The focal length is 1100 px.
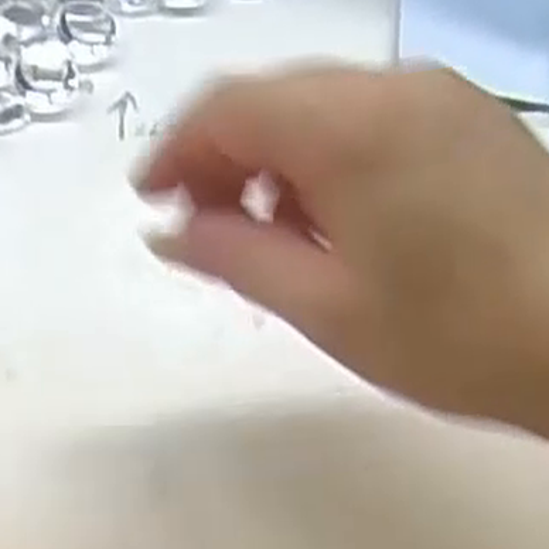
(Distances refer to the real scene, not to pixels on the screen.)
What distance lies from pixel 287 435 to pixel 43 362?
7.7 cm

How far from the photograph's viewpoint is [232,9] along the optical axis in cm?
42.3

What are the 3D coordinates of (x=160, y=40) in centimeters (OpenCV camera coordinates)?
(-4.1, -8.3, 40.7)

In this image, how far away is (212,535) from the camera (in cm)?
29.5

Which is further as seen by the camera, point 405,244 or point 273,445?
point 273,445

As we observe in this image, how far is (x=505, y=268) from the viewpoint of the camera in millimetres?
229

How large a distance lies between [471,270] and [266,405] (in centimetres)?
9.6

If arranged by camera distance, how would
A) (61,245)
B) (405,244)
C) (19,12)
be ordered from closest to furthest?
(405,244) < (61,245) < (19,12)

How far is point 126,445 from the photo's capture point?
30.5cm

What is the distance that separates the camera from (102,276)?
0.342 meters

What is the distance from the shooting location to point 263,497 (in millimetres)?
298

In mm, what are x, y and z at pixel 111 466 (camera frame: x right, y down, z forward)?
(-45, 53, 301)

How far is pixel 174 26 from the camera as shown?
0.412 m

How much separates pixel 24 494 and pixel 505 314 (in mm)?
143

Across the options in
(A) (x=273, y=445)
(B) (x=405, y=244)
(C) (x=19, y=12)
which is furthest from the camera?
(C) (x=19, y=12)

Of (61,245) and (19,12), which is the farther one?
(19,12)

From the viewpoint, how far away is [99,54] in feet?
1.311

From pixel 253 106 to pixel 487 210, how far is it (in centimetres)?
5.7

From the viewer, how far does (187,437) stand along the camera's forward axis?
0.305m

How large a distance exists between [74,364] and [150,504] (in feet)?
0.168

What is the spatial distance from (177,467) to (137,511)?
16 millimetres

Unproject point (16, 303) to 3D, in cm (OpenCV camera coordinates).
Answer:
(-7.9, 0.9, 33.5)
